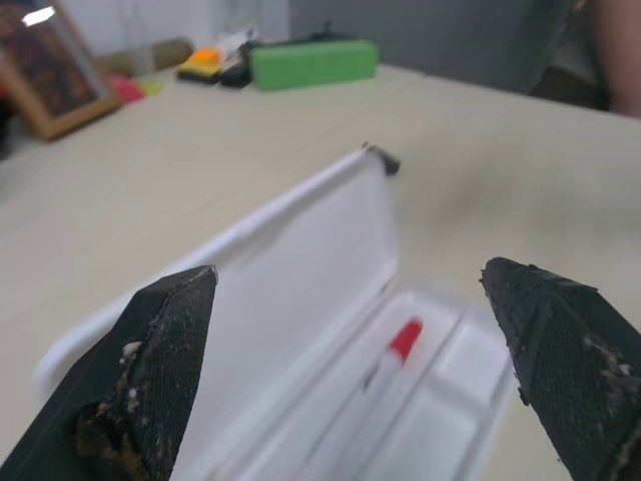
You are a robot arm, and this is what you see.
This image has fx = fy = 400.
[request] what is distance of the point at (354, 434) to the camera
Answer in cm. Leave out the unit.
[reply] 19.6
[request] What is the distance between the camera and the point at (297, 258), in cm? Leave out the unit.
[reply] 19.7
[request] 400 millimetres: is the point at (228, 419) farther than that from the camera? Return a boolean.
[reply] False
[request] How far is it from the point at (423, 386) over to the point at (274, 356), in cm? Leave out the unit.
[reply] 8.5
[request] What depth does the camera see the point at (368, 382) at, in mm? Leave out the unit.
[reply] 218
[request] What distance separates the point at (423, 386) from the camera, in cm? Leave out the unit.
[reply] 21.7
